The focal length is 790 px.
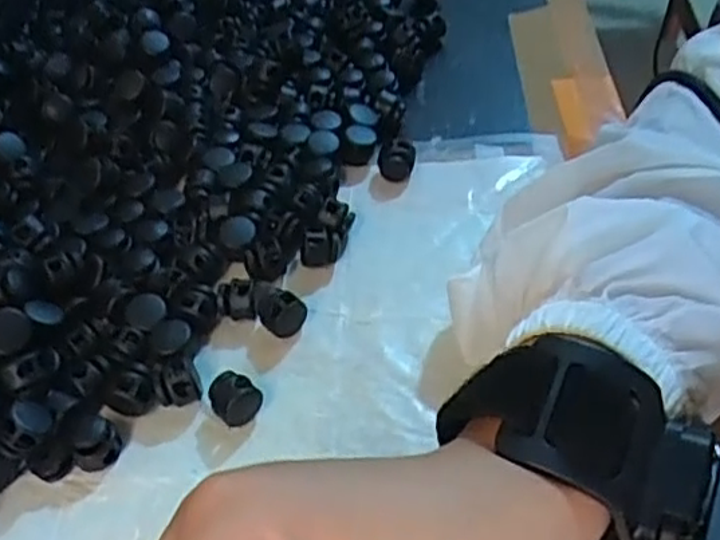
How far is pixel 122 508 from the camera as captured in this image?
26.6 centimetres

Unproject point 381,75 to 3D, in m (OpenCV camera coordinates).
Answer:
(0.011, -0.100, 0.400)

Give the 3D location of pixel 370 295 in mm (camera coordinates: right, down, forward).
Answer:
(4, 10, 320)

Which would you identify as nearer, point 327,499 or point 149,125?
point 327,499

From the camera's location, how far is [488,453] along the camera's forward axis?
194 millimetres

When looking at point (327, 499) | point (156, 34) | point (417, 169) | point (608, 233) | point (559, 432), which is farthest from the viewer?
point (156, 34)

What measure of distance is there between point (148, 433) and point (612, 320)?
6.51 inches

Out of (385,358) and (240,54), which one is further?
(240,54)

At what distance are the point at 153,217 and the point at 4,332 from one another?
8.4 cm

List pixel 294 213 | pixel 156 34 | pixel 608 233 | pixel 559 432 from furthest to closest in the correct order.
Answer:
1. pixel 156 34
2. pixel 294 213
3. pixel 608 233
4. pixel 559 432

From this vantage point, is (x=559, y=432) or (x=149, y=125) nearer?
(x=559, y=432)

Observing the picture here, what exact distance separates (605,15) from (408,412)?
1606mm

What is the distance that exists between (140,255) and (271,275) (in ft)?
0.184

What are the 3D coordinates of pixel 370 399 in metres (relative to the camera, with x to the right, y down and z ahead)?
(0.004, 0.047, 0.286)

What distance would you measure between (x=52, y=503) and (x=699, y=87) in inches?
10.93

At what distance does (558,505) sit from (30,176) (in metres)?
0.269

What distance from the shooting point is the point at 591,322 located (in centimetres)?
22.3

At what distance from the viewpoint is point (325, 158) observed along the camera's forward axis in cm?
35.7

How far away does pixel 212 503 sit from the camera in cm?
15.8

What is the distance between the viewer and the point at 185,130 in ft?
1.234

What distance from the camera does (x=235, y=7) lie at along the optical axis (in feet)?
1.473

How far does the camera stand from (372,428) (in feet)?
0.916

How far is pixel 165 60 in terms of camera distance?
40.9 cm
